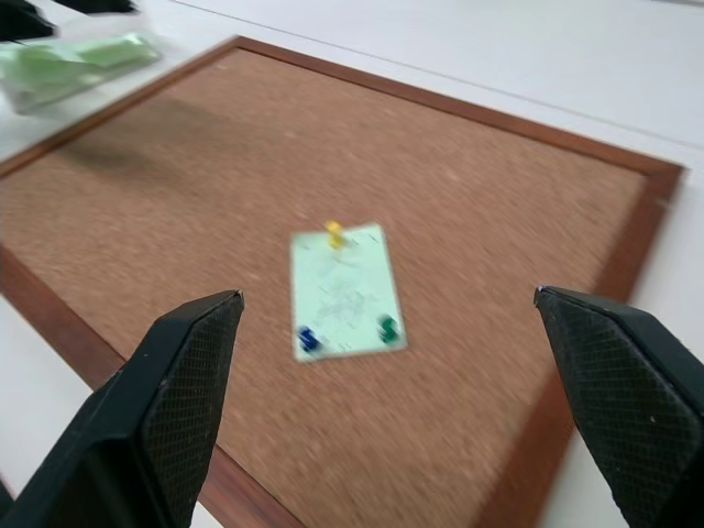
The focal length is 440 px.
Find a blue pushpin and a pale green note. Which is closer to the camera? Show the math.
Blue pushpin: at (309, 343), depth ≈ 19.6 cm
Pale green note: at (343, 288), depth ≈ 21.7 cm
Comparison: 19.6 < 21.7
Closer: blue pushpin
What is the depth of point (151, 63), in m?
0.423
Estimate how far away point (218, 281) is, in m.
0.226
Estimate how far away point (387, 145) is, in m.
0.290
